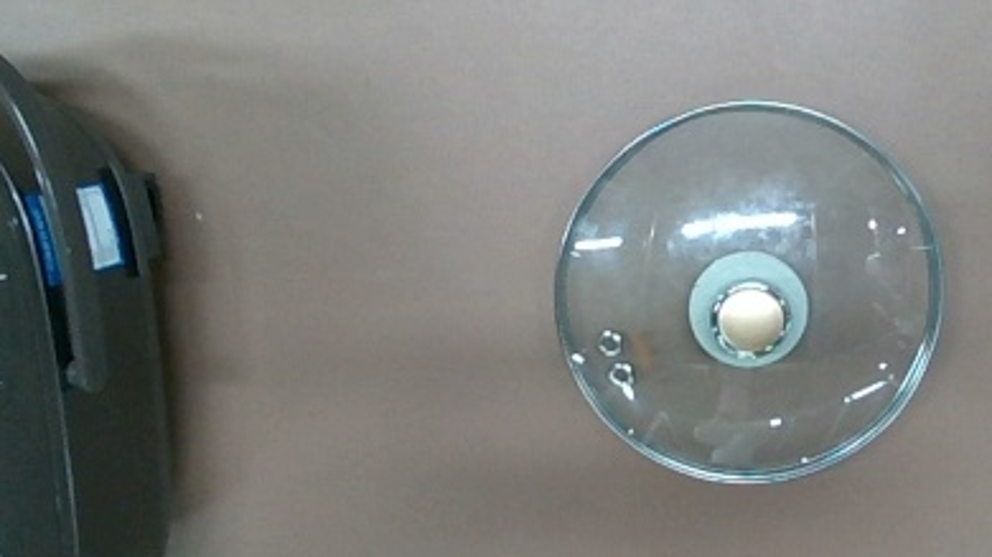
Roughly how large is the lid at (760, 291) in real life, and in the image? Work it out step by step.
Actual span ≈ 23.4 cm
Edges: (558, 291), (939, 291)
Span in pixels = 939 − 558 = 381 px
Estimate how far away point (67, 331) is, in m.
0.483
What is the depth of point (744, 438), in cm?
62.6
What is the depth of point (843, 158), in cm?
58.9
